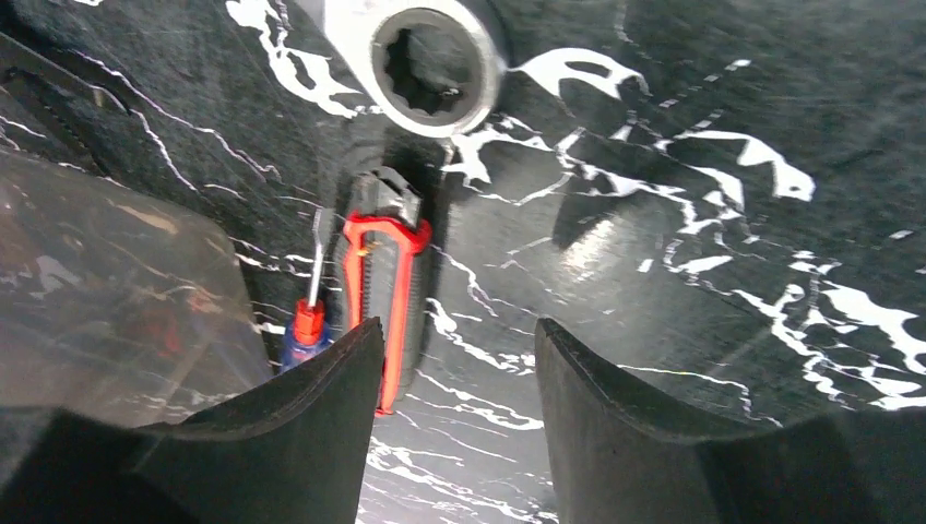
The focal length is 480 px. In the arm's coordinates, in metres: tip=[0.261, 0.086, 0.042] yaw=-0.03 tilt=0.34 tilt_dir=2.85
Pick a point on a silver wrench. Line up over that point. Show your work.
Silver wrench: pixel (365, 26)
Going straight down, the gripper lands at: (467, 260)
Gap right in the image: about -0.022 m
Gap up in the image: about 0.079 m
Image right, in the arm's axes = (cos(yaw), sin(yaw)) = (cos(-0.03), sin(-0.03)) = (1.000, -0.030)
Image up, in the arm's axes = (-sin(yaw), cos(yaw)) = (0.030, 1.000)
Move = gap right * image right + gap up * image up = -0.022 * (1.000, -0.030) + 0.079 * (0.030, 1.000) = (-0.020, 0.080) m
New position = tip + move = (0.261, 0.086) + (-0.020, 0.080) = (0.241, 0.166) m
Distance to move = sqrt((-0.020)^2 + 0.080^2) = 0.082 m
Lined up already (within 0.02 m)? 0.082 >= 0.02, so no
